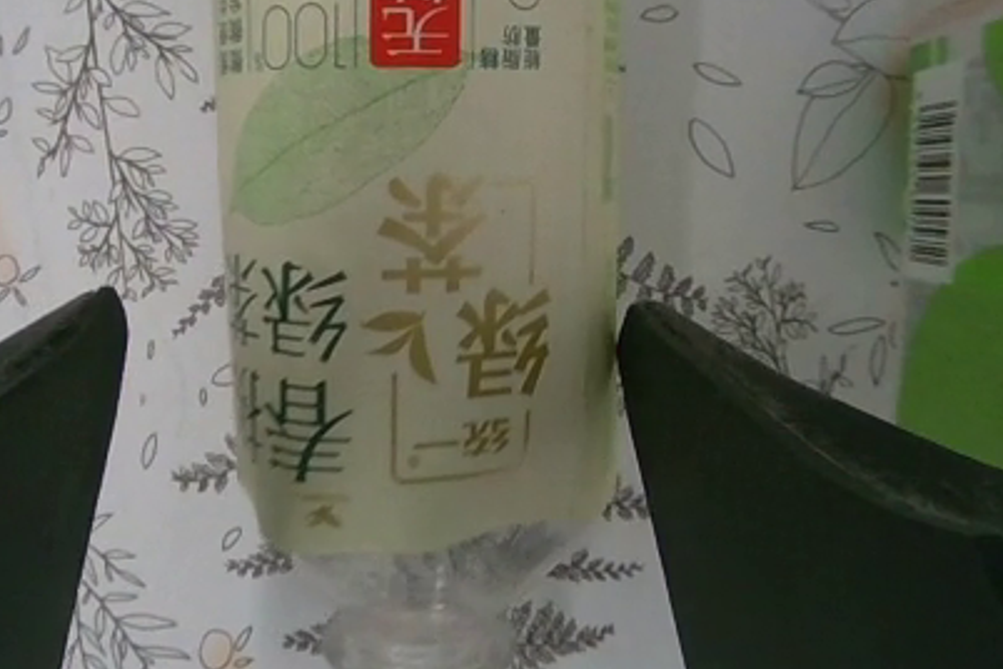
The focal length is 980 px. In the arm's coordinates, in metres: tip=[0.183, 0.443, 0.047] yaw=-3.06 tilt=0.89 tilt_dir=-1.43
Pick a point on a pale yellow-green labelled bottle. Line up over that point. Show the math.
Pale yellow-green labelled bottle: pixel (417, 200)
Where the gripper would land: (370, 322)
Gap right in the picture ≈ 0.008 m
Gap up in the picture ≈ 0.017 m
Picture right, in the arm's axes = (cos(yaw), sin(yaw)) = (cos(-3.06), sin(-3.06)) = (-0.997, -0.082)
Picture up, in the arm's axes = (-sin(yaw), cos(yaw)) = (0.082, -0.997)
Move = gap right × picture right + gap up × picture up = 0.008 × (-0.997, -0.082) + 0.017 × (0.082, -0.997) = (-0.007, -0.018) m
Goal = tip + move = (0.183, 0.443) + (-0.007, -0.018) = (0.176, 0.425) m
Distance to move = √((-0.007)² + (-0.018)²) = 0.019 m
Lined up to begin with (within 0.02 m)? 0.019 < 0.02, so yes
